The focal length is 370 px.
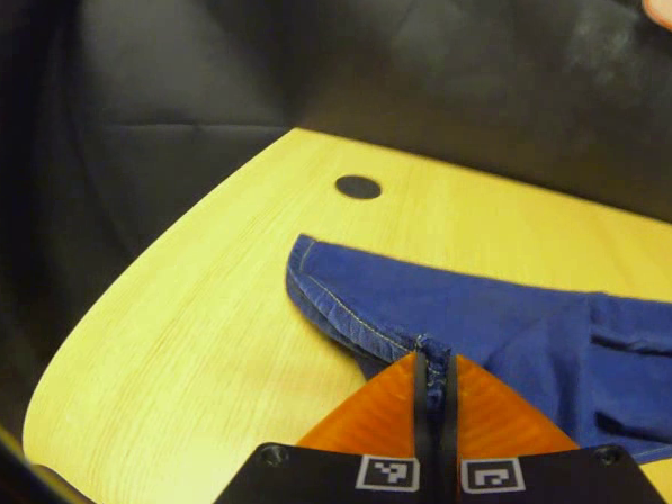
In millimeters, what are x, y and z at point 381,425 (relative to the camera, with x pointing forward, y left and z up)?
(99, -10, -61)

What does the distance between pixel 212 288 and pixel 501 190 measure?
0.380m

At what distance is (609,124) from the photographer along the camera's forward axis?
0.351 m

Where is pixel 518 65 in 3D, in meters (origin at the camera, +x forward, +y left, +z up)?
(0.346, -0.212, 0.263)

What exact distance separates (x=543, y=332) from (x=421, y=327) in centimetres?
8.0

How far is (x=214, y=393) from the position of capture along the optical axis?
0.640ft

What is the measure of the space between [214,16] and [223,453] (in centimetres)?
53.6

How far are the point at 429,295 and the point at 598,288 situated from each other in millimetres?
186

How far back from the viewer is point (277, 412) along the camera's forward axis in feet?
0.622

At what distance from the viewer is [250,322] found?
0.242 m

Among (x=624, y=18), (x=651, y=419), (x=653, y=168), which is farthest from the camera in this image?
(x=653, y=168)

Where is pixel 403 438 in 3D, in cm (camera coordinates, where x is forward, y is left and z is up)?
(9.1, -1.5, -6.2)

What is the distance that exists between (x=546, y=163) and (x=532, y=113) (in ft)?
0.302

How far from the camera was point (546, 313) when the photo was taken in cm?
22.9

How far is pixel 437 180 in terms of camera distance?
43.4cm

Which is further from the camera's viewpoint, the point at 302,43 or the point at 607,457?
the point at 302,43

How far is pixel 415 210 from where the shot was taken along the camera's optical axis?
0.373m

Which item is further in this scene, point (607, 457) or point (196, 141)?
point (196, 141)

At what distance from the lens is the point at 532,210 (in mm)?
399

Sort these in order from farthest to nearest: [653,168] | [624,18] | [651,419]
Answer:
[653,168] → [624,18] → [651,419]

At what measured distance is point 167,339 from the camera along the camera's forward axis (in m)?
0.222

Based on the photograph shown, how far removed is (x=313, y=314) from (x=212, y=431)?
113mm
